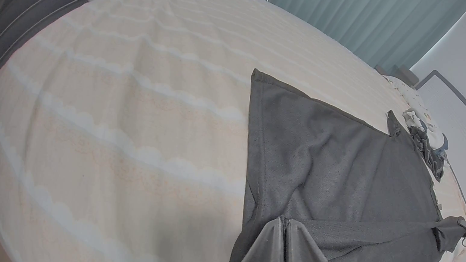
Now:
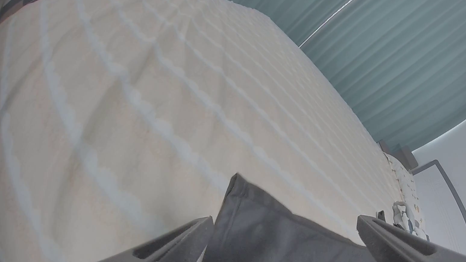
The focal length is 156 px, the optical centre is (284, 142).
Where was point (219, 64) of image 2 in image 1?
[208, 20]
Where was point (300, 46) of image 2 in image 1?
[267, 0]
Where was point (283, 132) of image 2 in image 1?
[278, 53]
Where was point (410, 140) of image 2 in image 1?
[404, 58]
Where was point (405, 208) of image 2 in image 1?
[414, 113]
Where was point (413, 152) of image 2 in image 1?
[411, 69]
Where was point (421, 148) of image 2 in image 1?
[418, 63]
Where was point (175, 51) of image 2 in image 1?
[172, 20]
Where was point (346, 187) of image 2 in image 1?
[349, 90]
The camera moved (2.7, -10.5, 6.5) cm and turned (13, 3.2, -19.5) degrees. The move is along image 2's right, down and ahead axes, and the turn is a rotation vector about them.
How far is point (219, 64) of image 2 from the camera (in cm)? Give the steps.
Same point in image 1: (208, 20)
Lens distortion: too large to triangulate
Depth by eye ≈ 27.0 cm
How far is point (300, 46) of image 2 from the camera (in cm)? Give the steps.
Same point in image 1: (267, 0)
Lens distortion: too large to triangulate
Depth by eye ≈ 131.3 cm
